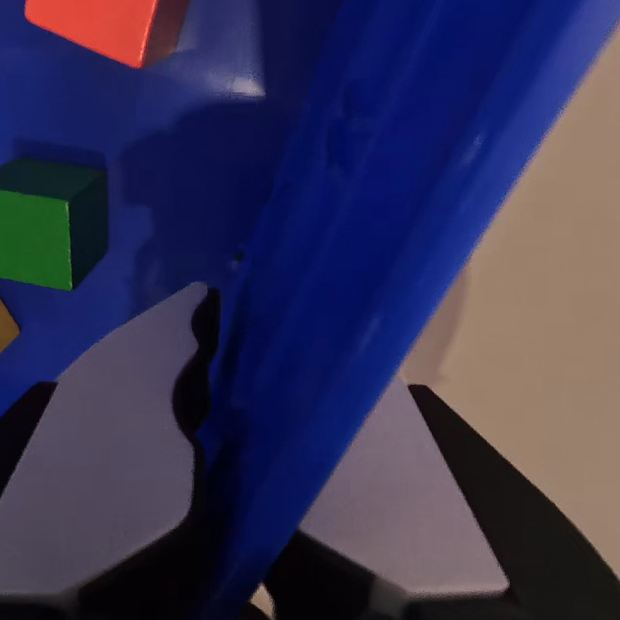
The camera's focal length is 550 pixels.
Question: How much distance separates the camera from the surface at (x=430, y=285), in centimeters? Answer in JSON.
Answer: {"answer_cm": 5.5}

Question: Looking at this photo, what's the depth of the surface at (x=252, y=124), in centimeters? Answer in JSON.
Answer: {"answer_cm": 13.8}

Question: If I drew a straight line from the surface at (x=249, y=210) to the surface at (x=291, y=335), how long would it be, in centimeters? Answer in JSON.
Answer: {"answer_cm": 7.5}

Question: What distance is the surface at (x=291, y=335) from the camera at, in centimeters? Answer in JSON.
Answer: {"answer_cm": 8.1}

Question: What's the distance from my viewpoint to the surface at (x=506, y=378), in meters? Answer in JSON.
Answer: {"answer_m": 0.175}

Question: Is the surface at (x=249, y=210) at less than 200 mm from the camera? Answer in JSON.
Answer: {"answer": true}

